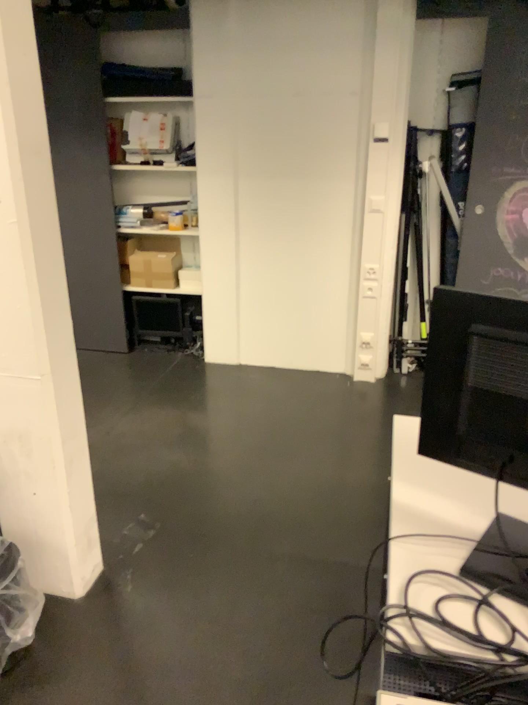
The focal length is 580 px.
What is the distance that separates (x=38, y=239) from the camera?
1.59 meters

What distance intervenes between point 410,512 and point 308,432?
72.1 inches

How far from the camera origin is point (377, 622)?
1.49 metres

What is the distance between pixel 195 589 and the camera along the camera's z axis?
2.01 meters

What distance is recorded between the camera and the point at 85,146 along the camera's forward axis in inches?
146

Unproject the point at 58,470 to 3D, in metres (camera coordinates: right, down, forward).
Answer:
(-0.64, 0.39, 1.80)

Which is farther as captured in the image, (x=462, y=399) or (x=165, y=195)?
(x=165, y=195)

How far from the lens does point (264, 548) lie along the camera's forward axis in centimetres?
222

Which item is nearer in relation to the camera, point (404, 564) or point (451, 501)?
point (404, 564)

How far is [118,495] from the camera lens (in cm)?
253

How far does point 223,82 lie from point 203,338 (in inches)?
62.5

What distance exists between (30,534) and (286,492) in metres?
1.08

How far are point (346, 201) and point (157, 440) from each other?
174 centimetres

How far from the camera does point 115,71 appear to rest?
3533 mm

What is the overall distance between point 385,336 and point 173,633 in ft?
8.00

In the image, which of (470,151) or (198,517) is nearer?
(198,517)

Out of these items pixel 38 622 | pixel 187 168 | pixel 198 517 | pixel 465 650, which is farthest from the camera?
pixel 187 168

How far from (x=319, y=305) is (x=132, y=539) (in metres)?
1.95

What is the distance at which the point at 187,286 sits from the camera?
157 inches

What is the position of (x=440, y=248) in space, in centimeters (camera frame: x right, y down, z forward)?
(112, -61, 367)

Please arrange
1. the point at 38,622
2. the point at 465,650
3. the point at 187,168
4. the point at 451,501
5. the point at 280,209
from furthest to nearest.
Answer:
the point at 187,168 → the point at 280,209 → the point at 38,622 → the point at 451,501 → the point at 465,650

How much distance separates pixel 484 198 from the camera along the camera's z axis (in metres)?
3.24

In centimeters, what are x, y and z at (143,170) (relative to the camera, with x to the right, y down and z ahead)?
(-79, -115, 384)
